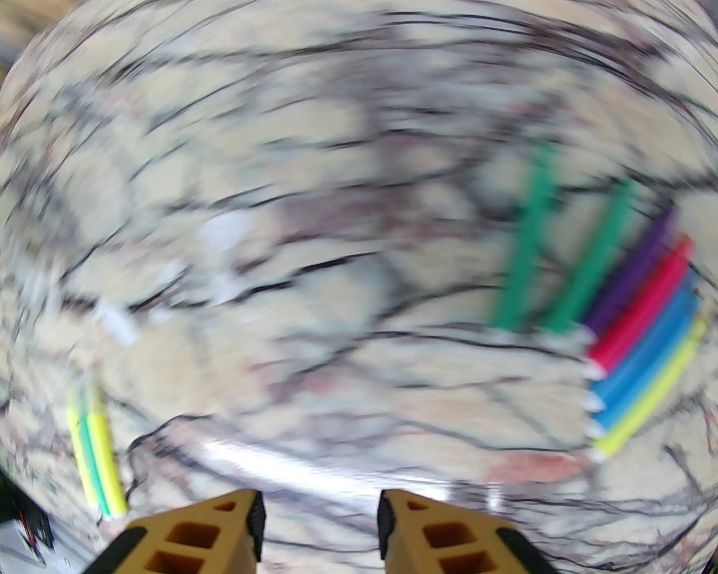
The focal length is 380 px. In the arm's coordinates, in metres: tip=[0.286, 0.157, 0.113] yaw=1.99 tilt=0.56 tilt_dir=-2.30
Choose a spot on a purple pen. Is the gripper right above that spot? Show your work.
Purple pen: pixel (639, 262)
Going straight down, the gripper lands at: (380, 384)
Offset right in the image ≈ 0.159 m
Offset up in the image ≈ 0.065 m
Image right, in the arm's axes = (cos(yaw), sin(yaw)) = (cos(1.99), sin(1.99)) = (-0.407, 0.913)
Image up, in the arm's axes = (-sin(yaw), cos(yaw)) = (-0.913, -0.407)
Move = offset right × image right + offset up × image up = 0.159 × (-0.407, 0.913) + 0.065 × (-0.913, -0.407) = (-0.124, 0.119) m
New position = tip + move = (0.286, 0.157) + (-0.124, 0.119) = (0.162, 0.276) m
Length of the move = √((-0.124)² + 0.119²) = 0.172 m
Lined up (within 0.02 m)? 0.172 ≥ 0.02, so no
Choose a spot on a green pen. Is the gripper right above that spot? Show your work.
Green pen: pixel (592, 268)
Going straight down, the gripper lands at: (380, 384)
Offset right in the image ≈ 0.120 m
Offset up in the image ≈ 0.061 m
Image right, in the arm's axes = (cos(yaw), sin(yaw)) = (cos(1.99), sin(1.99)) = (-0.407, 0.913)
Image up, in the arm's axes = (-sin(yaw), cos(yaw)) = (-0.913, -0.407)
Move = offset right × image right + offset up × image up = 0.120 × (-0.407, 0.913) + 0.061 × (-0.913, -0.407) = (-0.105, 0.085) m
New position = tip + move = (0.286, 0.157) + (-0.105, 0.085) = (0.181, 0.242) m
Length of the move = √((-0.105)² + 0.085²) = 0.135 m
Lined up (within 0.02 m)? 0.135 ≥ 0.02, so no
